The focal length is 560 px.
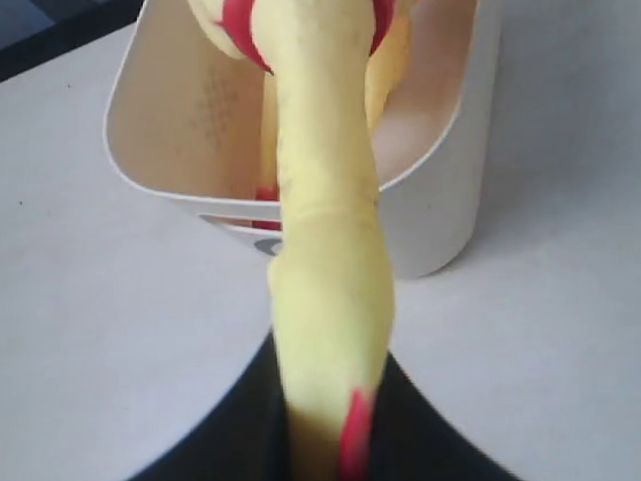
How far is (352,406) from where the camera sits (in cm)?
8.3

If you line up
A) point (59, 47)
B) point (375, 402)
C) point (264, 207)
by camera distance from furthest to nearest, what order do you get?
point (59, 47), point (264, 207), point (375, 402)

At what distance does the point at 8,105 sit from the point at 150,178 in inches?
14.23

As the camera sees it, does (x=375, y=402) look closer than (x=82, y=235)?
Yes

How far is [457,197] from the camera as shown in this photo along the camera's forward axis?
0.885 ft

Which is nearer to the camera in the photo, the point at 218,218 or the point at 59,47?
the point at 218,218

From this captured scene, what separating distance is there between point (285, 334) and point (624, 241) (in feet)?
0.932

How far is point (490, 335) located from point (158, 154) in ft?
0.674

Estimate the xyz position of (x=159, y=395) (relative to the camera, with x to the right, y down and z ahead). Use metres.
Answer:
(-0.105, 0.101, 0.377)

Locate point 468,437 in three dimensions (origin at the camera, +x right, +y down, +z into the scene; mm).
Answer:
(79, 104, 308)

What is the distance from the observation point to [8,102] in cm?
54.6

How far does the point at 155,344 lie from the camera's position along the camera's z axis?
0.392 meters

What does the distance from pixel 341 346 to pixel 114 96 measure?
23.5cm

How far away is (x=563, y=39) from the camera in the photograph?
37.2cm

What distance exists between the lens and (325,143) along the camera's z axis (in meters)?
0.105

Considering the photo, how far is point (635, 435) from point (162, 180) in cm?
26.4

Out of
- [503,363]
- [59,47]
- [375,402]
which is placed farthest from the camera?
[59,47]

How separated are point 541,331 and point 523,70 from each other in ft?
0.569

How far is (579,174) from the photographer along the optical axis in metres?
0.337

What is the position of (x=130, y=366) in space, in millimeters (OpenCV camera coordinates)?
(-129, 85, 393)

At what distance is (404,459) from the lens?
72mm

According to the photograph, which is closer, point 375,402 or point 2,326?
point 375,402

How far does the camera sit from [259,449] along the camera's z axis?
7.4 cm
